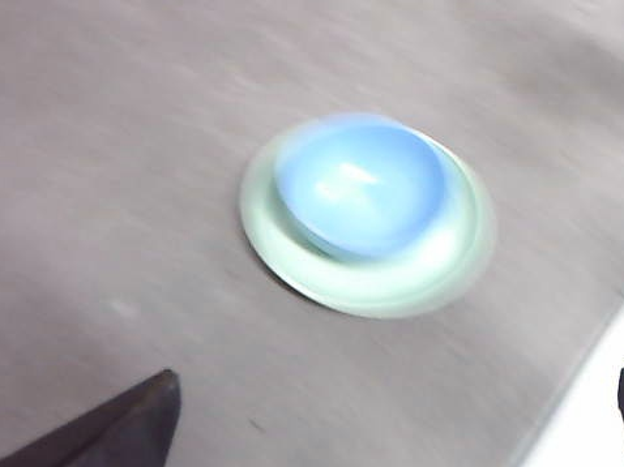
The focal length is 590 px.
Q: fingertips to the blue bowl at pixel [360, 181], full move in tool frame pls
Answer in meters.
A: Left 0.037 m, down 0.065 m, forward 0.409 m
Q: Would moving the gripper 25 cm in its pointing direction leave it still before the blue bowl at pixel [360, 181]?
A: Yes
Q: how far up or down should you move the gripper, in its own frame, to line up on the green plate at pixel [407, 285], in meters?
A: Down 0.131 m
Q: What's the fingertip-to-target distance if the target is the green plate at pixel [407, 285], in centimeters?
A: 35.7 cm
